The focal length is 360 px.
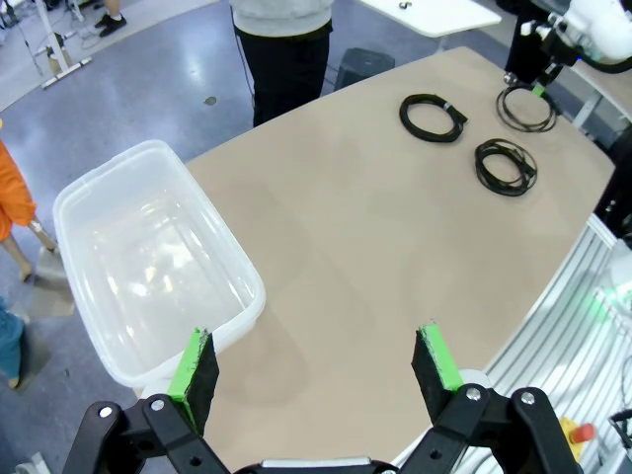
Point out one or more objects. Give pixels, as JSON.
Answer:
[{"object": "clear plastic bin", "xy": [74, 197]}]

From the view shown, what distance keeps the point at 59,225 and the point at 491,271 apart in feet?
2.229

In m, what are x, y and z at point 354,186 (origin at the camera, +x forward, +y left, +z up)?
(0.626, -0.068, 0.100)

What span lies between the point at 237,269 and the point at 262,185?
21.8 cm

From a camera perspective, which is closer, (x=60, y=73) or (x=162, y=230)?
(x=162, y=230)

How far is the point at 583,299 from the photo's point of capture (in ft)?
2.282

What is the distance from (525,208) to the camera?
24.89 inches

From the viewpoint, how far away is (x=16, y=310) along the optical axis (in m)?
1.329

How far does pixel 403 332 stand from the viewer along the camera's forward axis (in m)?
0.497

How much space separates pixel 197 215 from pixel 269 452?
343mm

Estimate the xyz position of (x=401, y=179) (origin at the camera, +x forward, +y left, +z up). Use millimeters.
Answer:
(642, -159, 117)

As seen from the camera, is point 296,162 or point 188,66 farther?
point 188,66

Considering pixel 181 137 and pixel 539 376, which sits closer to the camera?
pixel 539 376

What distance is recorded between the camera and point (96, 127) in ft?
6.255

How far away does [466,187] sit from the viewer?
0.646m

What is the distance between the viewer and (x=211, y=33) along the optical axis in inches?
98.56

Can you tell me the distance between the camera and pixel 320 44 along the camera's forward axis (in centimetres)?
84.7

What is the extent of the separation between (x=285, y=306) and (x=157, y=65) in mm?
2494
